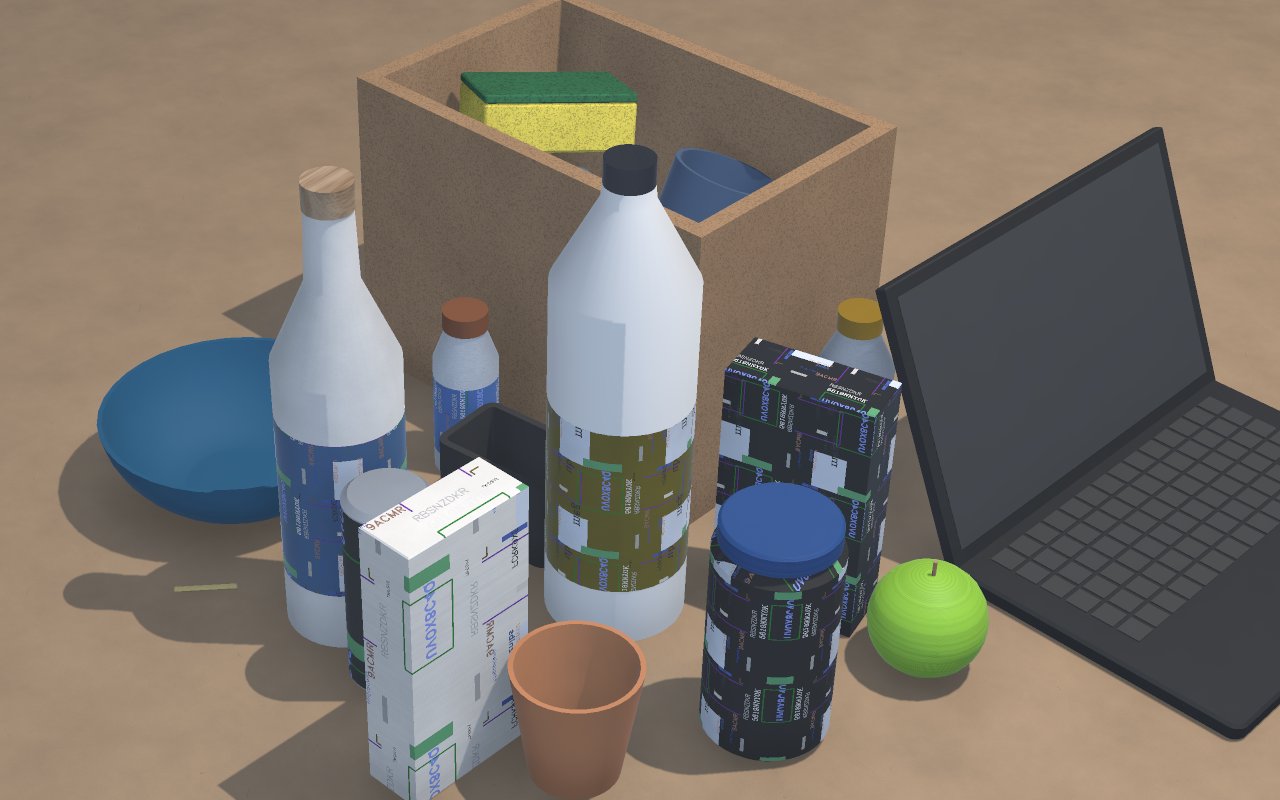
Which one's further back, the cup at pixel <576, 681> or the surface at <382, 211>? Tell me briefly. -> The surface at <382, 211> is the more distant one.
camera to the box at pixel <443, 627> distance pls
I need it in m. Tell me briefly. -> Looks like 1.16 metres.
Please tell me the depth of the bottle at pixel <330, 403> as seen from the camera. I need it in m. Tell me briefly. -> The camera is 1.22 metres from the bottle at pixel <330, 403>.
Compute the norm of the vector from the surface at <959, 761> to the bottle at pixel <330, 403>. I need it in m. Tell me briefly. -> Straight line: 0.41 metres.
How far does the camera sit from the surface at <1103, 646>, in m? Tell me briefly. -> It's 1.33 metres away.
Could you tell me how far apart the box at pixel <443, 627> and the cup at pixel <576, 681> really are, in m? Tell me briefly. -> Close to 0.12 metres.
Quick one: depth of the surface at <446, 658>, in m? Tell me briefly. -> The surface at <446, 658> sits about 1.18 metres away.
